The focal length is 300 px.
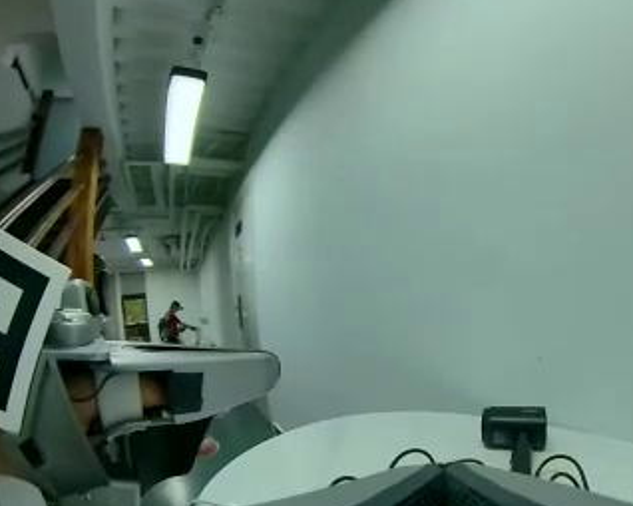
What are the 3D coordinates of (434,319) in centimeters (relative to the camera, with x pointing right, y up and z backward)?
(29.0, -16.4, -70.1)

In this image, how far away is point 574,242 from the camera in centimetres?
38.8

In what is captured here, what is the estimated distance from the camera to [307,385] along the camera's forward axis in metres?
1.531

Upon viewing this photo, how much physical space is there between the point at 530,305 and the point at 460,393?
298 millimetres

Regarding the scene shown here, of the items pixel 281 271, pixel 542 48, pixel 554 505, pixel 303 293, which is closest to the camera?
pixel 554 505

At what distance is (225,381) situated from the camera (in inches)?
6.27

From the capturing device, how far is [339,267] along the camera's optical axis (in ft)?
3.866

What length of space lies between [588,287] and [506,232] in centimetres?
20.4

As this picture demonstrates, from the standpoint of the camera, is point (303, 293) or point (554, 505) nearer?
point (554, 505)

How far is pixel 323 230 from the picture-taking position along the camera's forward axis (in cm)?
130.9

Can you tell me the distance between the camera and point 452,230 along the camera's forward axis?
0.659 m

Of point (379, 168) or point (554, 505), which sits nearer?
point (554, 505)

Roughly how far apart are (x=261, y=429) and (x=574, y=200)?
8.778 ft

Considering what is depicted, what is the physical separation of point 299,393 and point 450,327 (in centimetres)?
124.5

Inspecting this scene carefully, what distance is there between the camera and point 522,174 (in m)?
0.495

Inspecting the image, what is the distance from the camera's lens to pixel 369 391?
39.07 inches

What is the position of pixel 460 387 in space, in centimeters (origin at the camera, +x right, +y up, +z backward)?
(33.0, -32.2, -61.0)

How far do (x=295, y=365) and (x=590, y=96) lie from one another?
170.0 cm

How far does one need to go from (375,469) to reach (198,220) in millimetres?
4372

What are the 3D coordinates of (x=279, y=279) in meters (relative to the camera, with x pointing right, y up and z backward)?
(-0.216, -0.153, -1.849)

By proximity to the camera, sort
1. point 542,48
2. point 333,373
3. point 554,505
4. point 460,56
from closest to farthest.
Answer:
1. point 554,505
2. point 542,48
3. point 460,56
4. point 333,373

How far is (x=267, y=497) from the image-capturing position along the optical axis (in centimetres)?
38.7

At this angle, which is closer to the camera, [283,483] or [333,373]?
[283,483]
